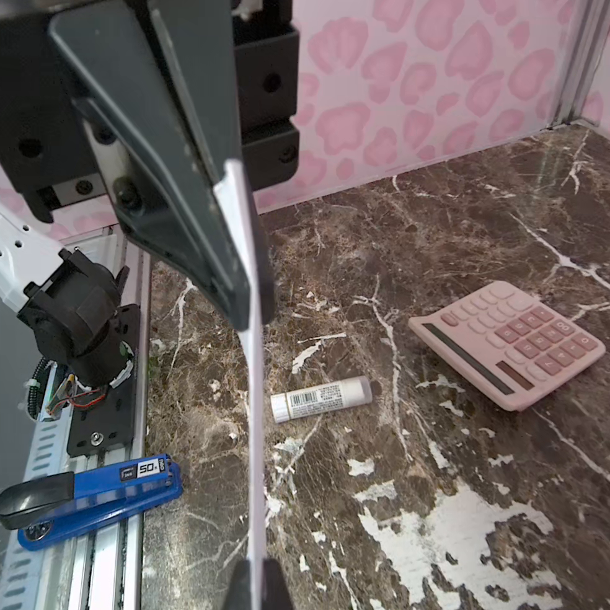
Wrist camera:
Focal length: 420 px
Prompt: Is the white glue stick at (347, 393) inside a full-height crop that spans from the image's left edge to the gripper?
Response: No.

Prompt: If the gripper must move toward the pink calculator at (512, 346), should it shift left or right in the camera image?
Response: Right.

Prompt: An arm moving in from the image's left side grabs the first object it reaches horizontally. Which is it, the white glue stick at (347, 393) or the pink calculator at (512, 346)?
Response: The white glue stick.

